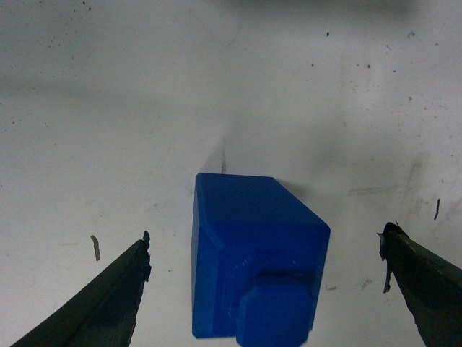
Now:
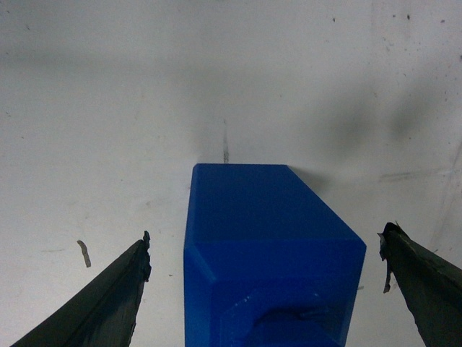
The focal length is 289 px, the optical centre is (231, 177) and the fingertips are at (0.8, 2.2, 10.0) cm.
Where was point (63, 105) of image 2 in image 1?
[92, 120]
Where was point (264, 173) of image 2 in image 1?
[255, 181]
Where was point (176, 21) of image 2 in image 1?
[190, 58]
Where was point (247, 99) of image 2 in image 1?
[243, 123]
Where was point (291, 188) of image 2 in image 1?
[277, 194]
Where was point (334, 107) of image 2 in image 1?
[312, 132]
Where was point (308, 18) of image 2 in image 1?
[293, 62]
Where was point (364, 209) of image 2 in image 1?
[337, 217]
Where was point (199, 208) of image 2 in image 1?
[207, 199]
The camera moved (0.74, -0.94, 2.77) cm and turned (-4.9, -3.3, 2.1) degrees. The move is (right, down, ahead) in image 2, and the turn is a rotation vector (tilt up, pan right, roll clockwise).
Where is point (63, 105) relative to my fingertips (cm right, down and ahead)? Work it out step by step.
In image 1: (92, 120)
Lens distortion: small
Corrected for the turn = (92, 120) rotated by (4.9, 3.3, -2.1) degrees = (107, 101)
Parallax in x = 107 - 63 = 44 px
Pixels from centre = 107 - 231 = -124 px
Depth = (focal length × move right - pixels from centre × move ahead) / parallax = (289 × 0.74 - (-124) × 2.77) / 44 = (213.86 - (-343.48)) / 44 = 557.34 / 44 = 12.7 cm
Right of the camera = (x - centre x) × depth / focal length = (63 - 231) × 12.7 / 289 = -7.4 cm
Down from the camera = (y - centre y) × depth / focal length = (105 - 177) × 12.7 / 289 = -3.2 cm
Offset = (right, down, depth) - fingertips = (-7.4, -3.2, 12.7) - (0.8, 2.2, 10.0) = (-8.2, -5.4, 2.7) cm
If I closed now, would that point be between the fingertips? no
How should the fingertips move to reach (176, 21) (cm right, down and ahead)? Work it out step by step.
In image 1: (190, 58)
Lens distortion: small
Corrected for the turn = (190, 58) rotated by (4.9, 3.3, -2.1) degrees = (201, 30)
Parallax in x = 201 - 176 = 25 px
Pixels from centre = 201 - 231 = -30 px
Depth = (focal length × move right - pixels from centre × move ahead) / parallax = (289 × 0.74 - (-30) × 2.77) / 25 = (213.86 - (-83.1)) / 25 = 296.96 / 25 = 11.9 cm
Right of the camera = (x - centre x) × depth / focal length = (176 - 231) × 11.9 / 289 = -2.3 cm
Down from the camera = (y - centre y) × depth / focal length = (21 - 177) × 11.9 / 289 = -6.4 cm
Offset = (right, down, depth) - fingertips = (-2.3, -6.4, 11.9) - (0.8, 2.2, 10.0) = (-3.1, -8.6, 1.9) cm
If I closed now, would that point be between the fingertips? no
